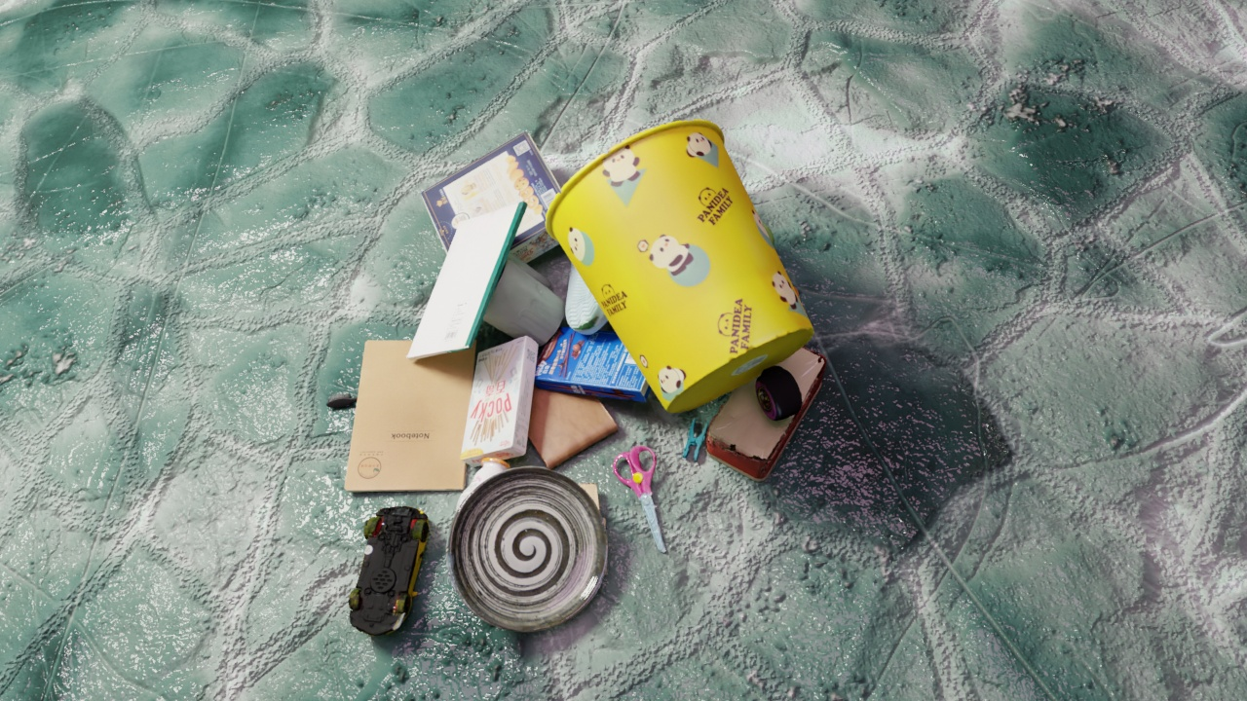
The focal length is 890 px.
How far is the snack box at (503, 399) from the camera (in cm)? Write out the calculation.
Edge pixels: (513, 339), (499, 459)
Actual size parallel to the image plane ≈ 15.0 cm
Size in pixels = sqrt((513 - 499)^2 + (459 - 339)^2) = 121 px
Depth = focal length * actual size / size in pixels = 890 * 15.0 / 121 = 110.3 cm
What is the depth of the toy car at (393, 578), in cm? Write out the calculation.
Edge pixels: (401, 505), (374, 635)
Actual size parallel to the image plane ≈ 15.1 cm
Size in pixels = sqrt((401 - 374)^2 + (635 - 505)^2) = 133 px
Depth = focal length * actual size / size in pixels = 890 * 15.1 / 133 = 101.0 cm
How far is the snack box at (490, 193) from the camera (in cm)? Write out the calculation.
Edge pixels: (443, 247), (556, 180)
Actual size parallel to the image plane ≈ 18.4 cm
Size in pixels = sqrt((556 - 443)^2 + (247 - 180)^2) = 131 px
Depth = focal length * actual size / size in pixels = 890 * 18.4 / 131 = 125.0 cm
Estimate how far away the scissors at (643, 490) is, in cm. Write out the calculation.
Edge pixels: (613, 459), (666, 551)
Actual size parallel to the image plane ≈ 12.5 cm
Size in pixels = sqrt((666 - 613)^2 + (551 - 459)^2) = 106 px
Depth = focal length * actual size / size in pixels = 890 * 12.5 / 106 = 105.0 cm
